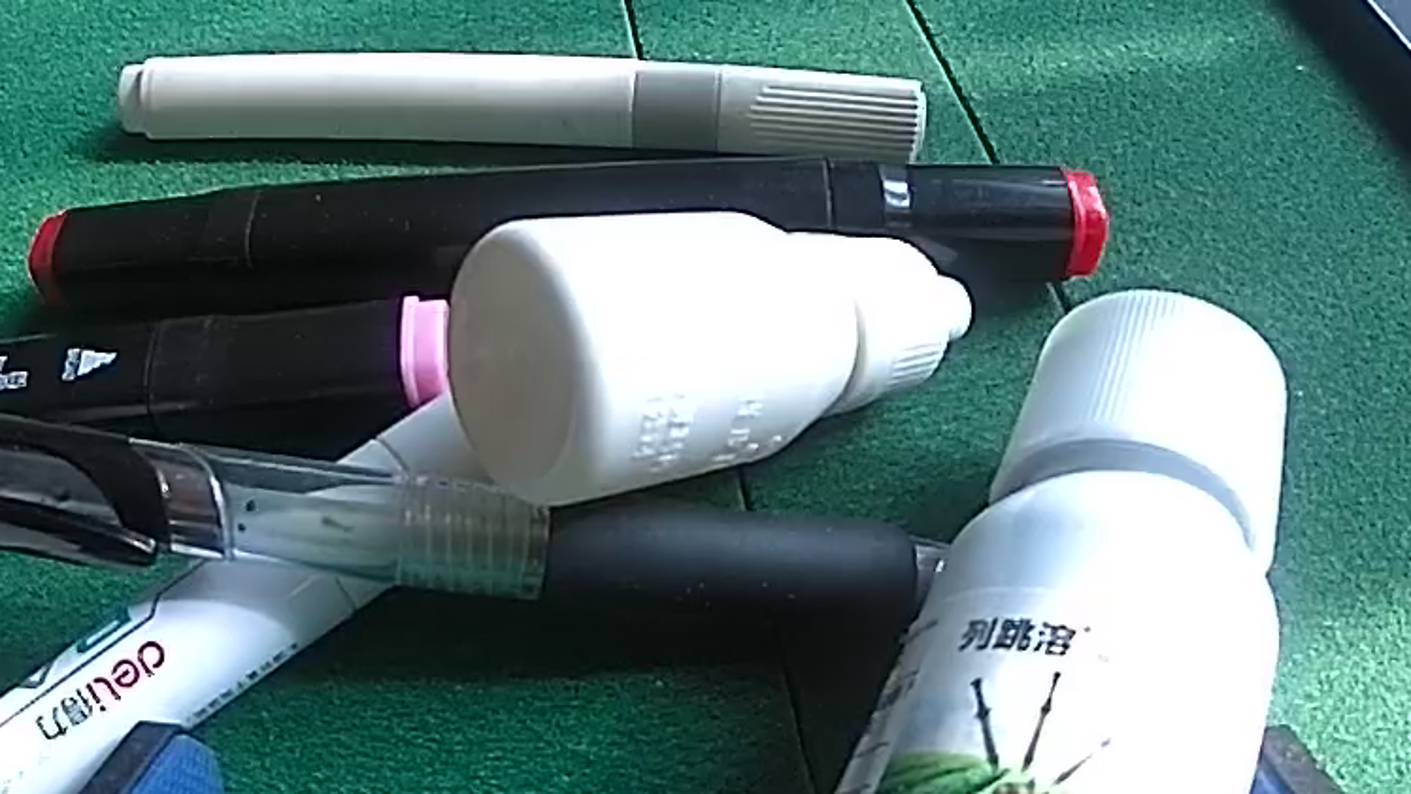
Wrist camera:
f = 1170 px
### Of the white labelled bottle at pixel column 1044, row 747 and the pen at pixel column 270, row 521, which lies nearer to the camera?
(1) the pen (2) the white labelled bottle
(2)

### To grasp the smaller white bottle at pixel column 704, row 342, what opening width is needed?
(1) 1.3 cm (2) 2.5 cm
(2)

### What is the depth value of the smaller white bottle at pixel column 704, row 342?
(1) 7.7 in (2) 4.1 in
(2)

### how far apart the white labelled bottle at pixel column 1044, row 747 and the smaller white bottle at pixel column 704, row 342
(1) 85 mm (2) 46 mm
(2)

